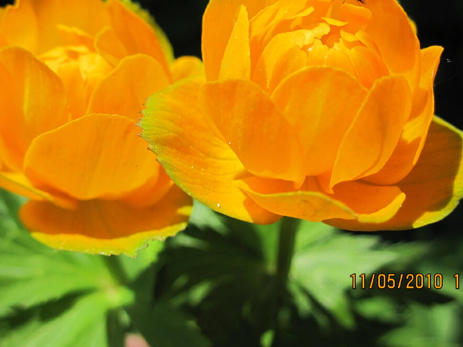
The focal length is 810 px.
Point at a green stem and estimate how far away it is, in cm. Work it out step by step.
Pixel: (285, 250)
Edges: (280, 292), (289, 216)
Size in the image = sqrt((289 - 280)^2 + (292 - 216)^2) = 77 px
Actual size ≈ 1.2 cm
Distance = focal length * actual size / size in the image = 810 * 1.2 / 77 = 12.6 cm
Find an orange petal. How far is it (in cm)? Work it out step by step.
Pixel: (107, 224)
Edges: (27, 228), (188, 219)
Size in the image = sqrt((188 - 27)^2 + (228 - 219)^2) = 161 px
Actual size ≈ 2.3 cm
Distance = focal length * actual size / size in the image = 810 * 2.3 / 161 = 11.6 cm
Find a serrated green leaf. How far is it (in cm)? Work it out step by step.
Pixel: (339, 263)
Edges: (289, 272), (421, 247)
Size in the image = sqrt((421 - 289)^2 + (272 - 247)^2) = 134 px
Actual size ≈ 2.4 cm
Distance = focal length * actual size / size in the image = 810 * 2.4 / 134 = 14.5 cm
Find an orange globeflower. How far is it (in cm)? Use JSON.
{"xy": [313, 109], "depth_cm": 10.4}
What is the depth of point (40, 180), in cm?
11.6
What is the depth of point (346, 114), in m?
0.105
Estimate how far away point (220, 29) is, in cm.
11.6
